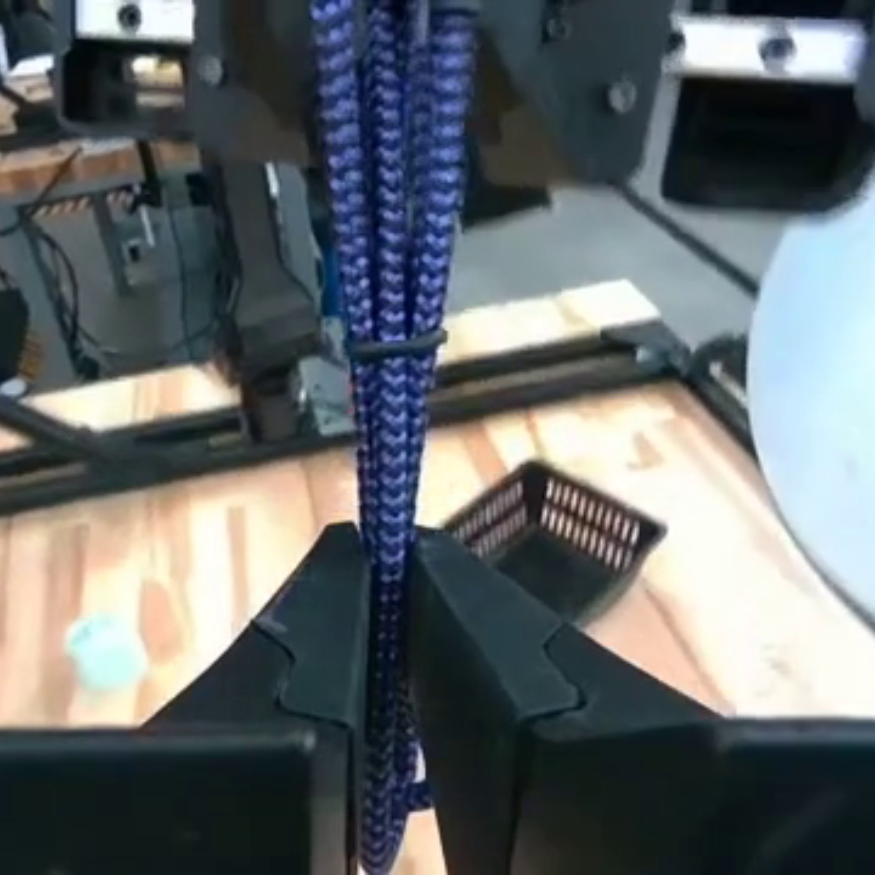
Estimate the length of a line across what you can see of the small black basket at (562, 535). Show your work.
True size: about 11.1 cm
Edge pixels: (497, 487), (629, 582)
Size in the image = sqrt((629 - 497)^2 + (582 - 487)^2) = 163 px
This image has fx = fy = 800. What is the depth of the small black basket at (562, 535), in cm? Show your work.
Distance = focal length * true size / size in the image = 800 * 11.1 / 163 = 54.5 cm
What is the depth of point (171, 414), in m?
0.760
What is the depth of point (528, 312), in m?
0.827
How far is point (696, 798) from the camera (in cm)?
4.0
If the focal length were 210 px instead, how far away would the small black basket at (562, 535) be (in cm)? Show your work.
Distance = focal length * true size / size in the image = 210 * 11.1 / 163 = 14.3 cm
